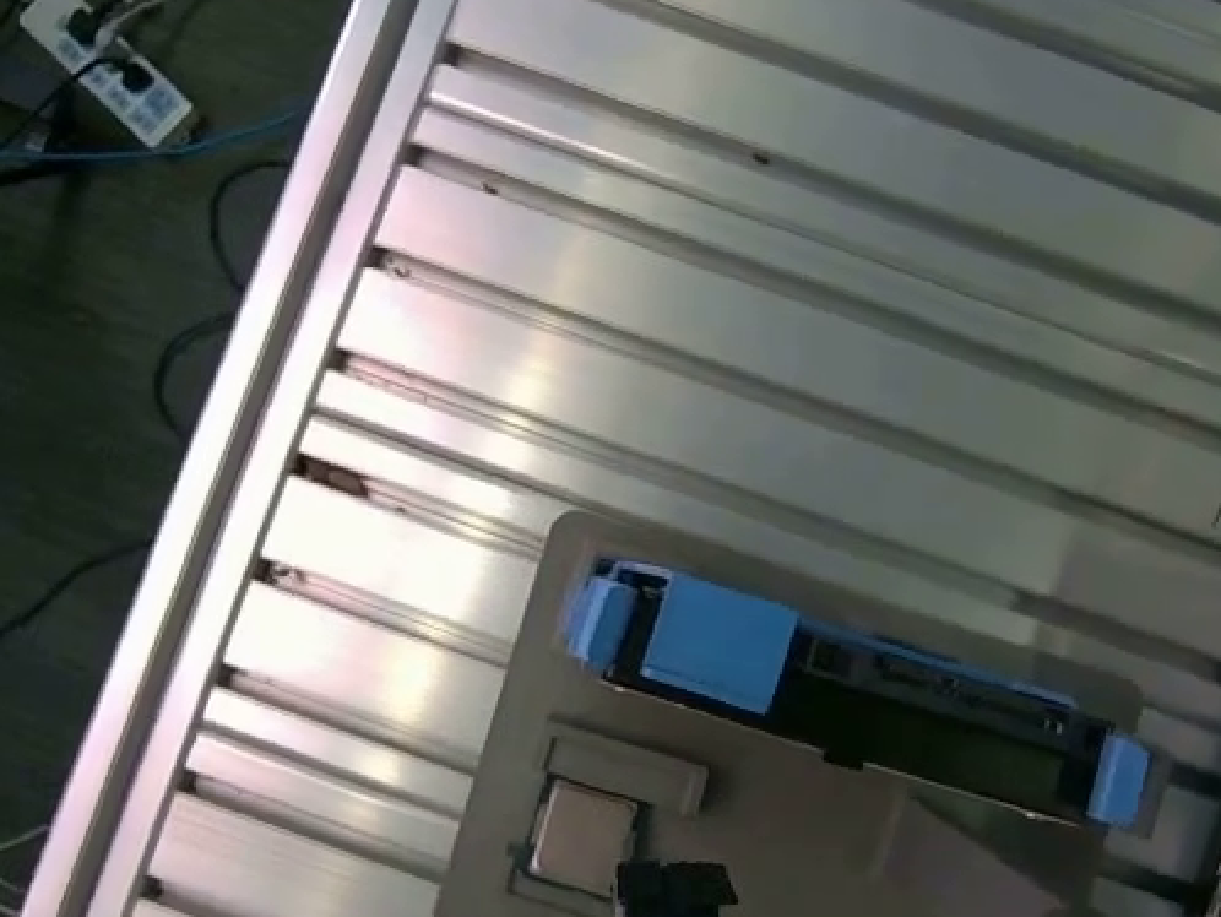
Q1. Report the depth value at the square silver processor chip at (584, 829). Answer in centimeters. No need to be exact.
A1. about 33 centimeters

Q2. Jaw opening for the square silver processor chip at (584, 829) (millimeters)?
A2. about 34 millimeters

